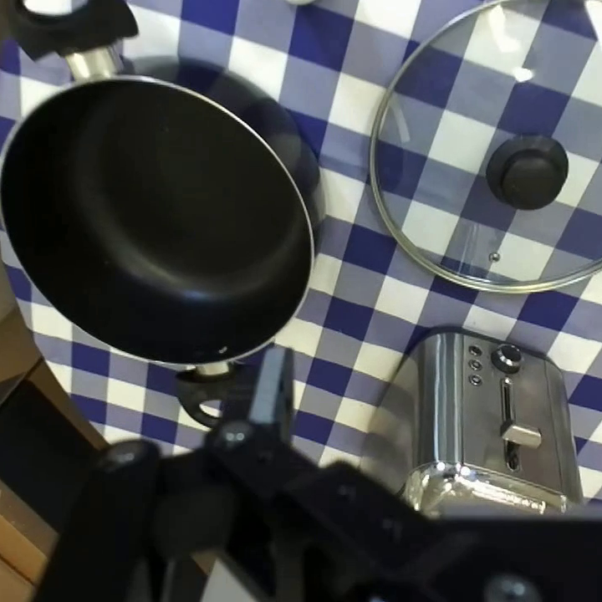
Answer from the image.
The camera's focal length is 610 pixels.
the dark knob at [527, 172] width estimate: 6 centimetres
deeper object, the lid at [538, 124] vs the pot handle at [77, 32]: the lid
